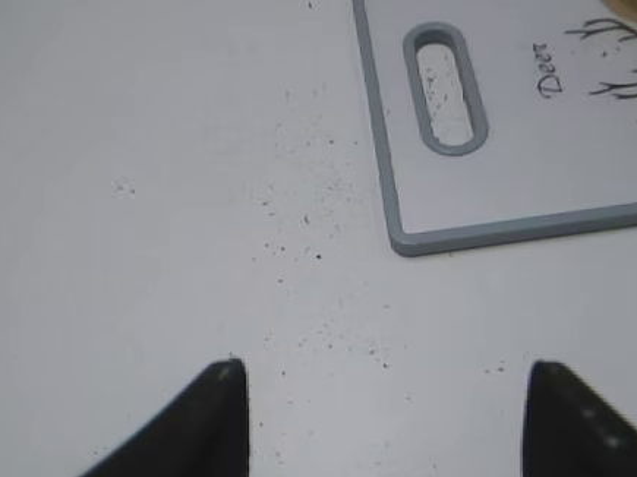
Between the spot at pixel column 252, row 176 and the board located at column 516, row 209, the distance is 15cm.
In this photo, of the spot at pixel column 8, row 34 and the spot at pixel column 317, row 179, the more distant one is the spot at pixel column 8, row 34.
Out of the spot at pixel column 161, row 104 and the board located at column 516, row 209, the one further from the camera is the spot at pixel column 161, row 104.
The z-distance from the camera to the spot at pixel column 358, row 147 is 43cm.
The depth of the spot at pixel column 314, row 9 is 49cm.
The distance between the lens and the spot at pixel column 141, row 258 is 40cm.
